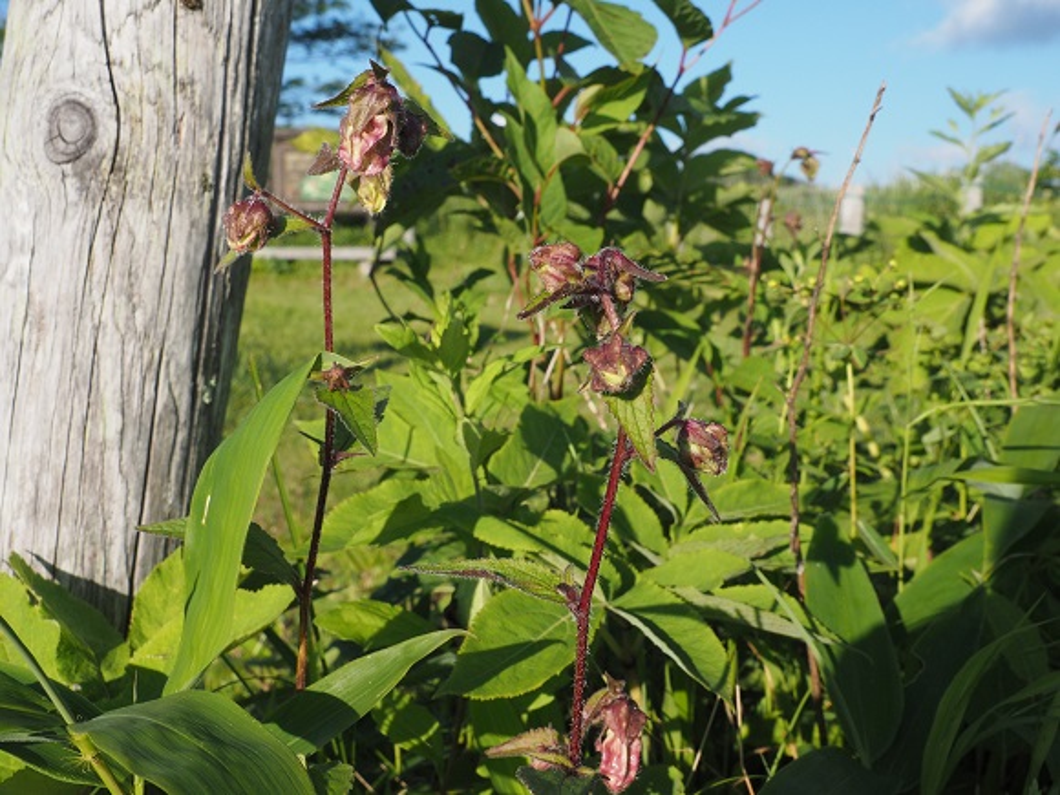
need width of the knot in wood at <68, 130>
Answer in centimeters. Leave out the unit. -> 2.4
farther from camera: the green leaf at <225, 529> or the reddish plant stem at <324, 448>? -> reddish plant stem
Of the drooping flower bud at <370, 128> and the knot in wood at <68, 130>, which is a longer way from the camera? -> knot in wood
Edge to edge, how wide is the reddish plant stem at <324, 448>, in centimeters? Leave out the unit. -> 0.3
Do you know how wide the drooping flower bud at <370, 128> is, in centimeters? Leave out the unit. -> 2.1
